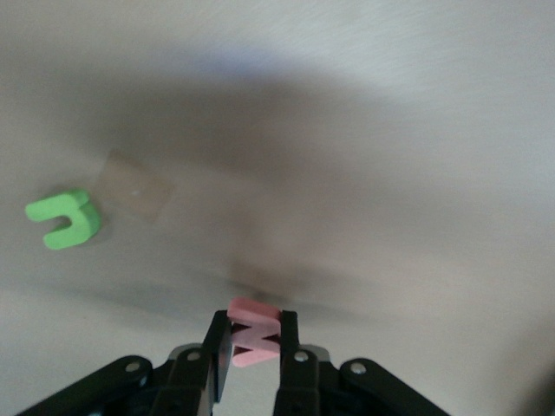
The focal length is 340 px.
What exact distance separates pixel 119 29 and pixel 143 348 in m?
0.155

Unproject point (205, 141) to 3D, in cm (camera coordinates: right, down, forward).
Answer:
(-3.1, -2.8, 14.0)

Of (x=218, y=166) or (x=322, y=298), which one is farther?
(x=322, y=298)

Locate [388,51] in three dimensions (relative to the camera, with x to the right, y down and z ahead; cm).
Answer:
(4.2, -6.0, 12.7)

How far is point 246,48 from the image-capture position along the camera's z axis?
127 millimetres

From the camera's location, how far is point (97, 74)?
0.427 feet

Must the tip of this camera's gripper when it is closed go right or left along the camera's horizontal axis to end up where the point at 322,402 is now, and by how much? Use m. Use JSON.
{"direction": "right", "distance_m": 0.024}

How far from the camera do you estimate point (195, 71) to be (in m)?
0.130

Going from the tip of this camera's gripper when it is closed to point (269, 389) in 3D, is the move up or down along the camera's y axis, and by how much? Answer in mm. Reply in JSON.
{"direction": "down", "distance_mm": 45}

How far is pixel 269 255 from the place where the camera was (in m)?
0.160

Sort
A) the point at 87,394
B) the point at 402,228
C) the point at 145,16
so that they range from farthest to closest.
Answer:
the point at 402,228 → the point at 145,16 → the point at 87,394

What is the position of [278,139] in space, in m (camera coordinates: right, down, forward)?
(0.000, -0.029, 0.140)

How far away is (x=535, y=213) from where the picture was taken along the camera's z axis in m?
0.153

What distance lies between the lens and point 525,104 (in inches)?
5.31

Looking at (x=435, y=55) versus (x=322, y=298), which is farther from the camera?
(x=322, y=298)

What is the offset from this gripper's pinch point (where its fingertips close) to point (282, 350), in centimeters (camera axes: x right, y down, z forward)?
(1.2, -0.7, -3.9)

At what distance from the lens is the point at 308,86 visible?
0.433ft

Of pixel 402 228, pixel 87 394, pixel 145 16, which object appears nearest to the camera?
pixel 87 394

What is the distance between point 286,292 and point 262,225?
0.038m

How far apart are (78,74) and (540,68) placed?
7.11 inches

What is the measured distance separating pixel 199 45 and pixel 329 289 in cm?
12.3

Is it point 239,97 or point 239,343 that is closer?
point 239,97

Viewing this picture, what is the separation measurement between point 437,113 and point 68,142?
0.154 meters

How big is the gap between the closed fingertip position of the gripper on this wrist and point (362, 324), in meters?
0.056

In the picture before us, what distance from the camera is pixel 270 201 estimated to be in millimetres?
150

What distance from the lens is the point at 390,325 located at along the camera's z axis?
0.176m

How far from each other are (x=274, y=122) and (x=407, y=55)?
5.7 centimetres
